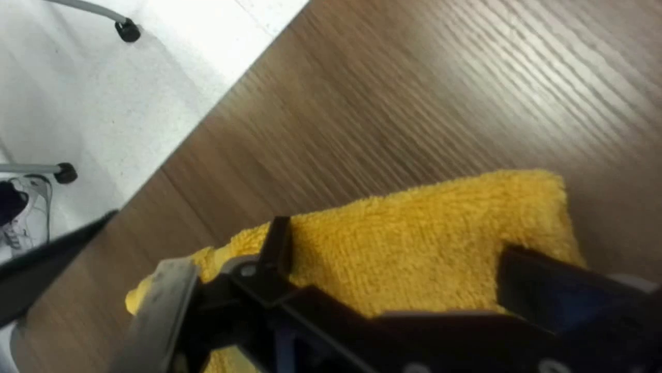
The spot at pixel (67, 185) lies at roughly 111 cm from the camera.
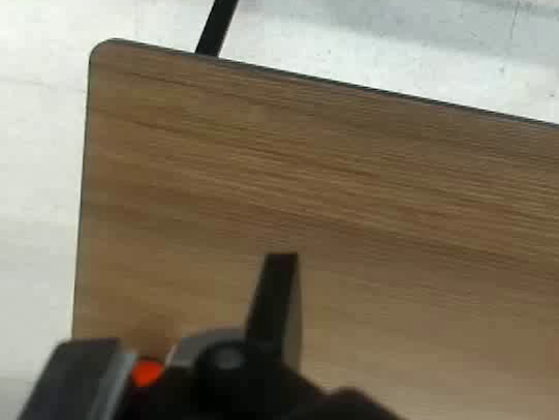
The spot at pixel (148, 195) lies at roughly 61 cm from the camera.
